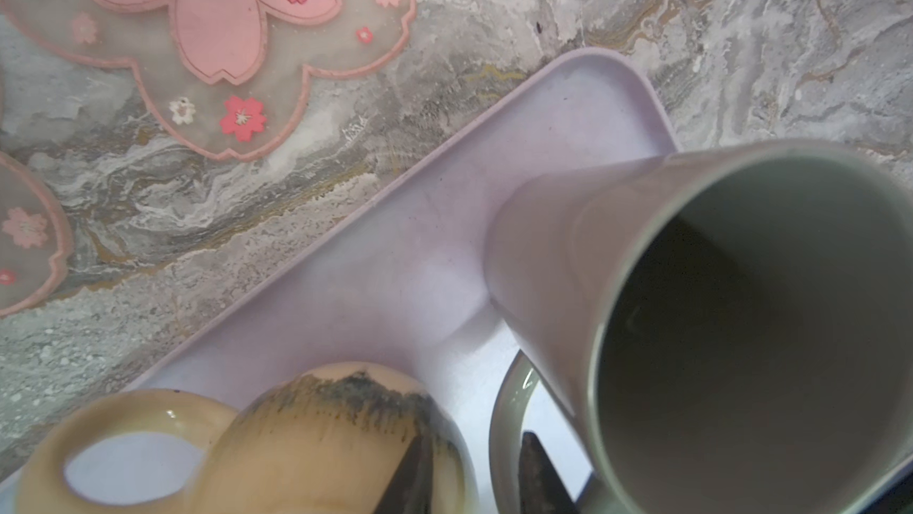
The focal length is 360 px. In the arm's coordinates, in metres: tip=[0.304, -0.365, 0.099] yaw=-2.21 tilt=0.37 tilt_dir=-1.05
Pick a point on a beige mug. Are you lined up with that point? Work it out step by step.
Beige mug: at (273, 506)
Where the gripper would land: (446, 335)
Gap right in the image ≈ -0.049 m
Gap up in the image ≈ -0.006 m
Image right, in the arm's axes = (cos(yaw), sin(yaw)) = (cos(-2.21), sin(-2.21)) = (-0.597, -0.803)
Image up, in the arm's axes = (-sin(yaw), cos(yaw)) = (0.803, -0.597)
Move = gap right × image right + gap up × image up = -0.049 × (-0.597, -0.803) + (-0.006) × (0.803, -0.597) = (0.024, 0.043) m
New position = tip + move = (0.304, -0.365) + (0.024, 0.043) = (0.328, -0.322) m
Length of the move = √(0.024² + 0.043²) = 0.049 m
Lined up (within 0.02 m)? 0.049 ≥ 0.02, so no
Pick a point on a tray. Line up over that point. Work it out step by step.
Tray: at (379, 296)
Where the gripper would land: (446, 335)
Gap right in the image ≈ -0.031 m
Gap up in the image ≈ 0.020 m
Image right, in the arm's axes = (cos(yaw), sin(yaw)) = (cos(-2.21), sin(-2.21)) = (-0.597, -0.803)
Image up, in the arm's axes = (-sin(yaw), cos(yaw)) = (0.803, -0.597)
Move = gap right × image right + gap up × image up = -0.031 × (-0.597, -0.803) + 0.020 × (0.803, -0.597) = (0.035, 0.013) m
New position = tip + move = (0.304, -0.365) + (0.035, 0.013) = (0.339, -0.352) m
Length of the move = √(0.035² + 0.013²) = 0.037 m
Lined up to begin with (within 0.02 m)? 0.037 ≥ 0.02, so no
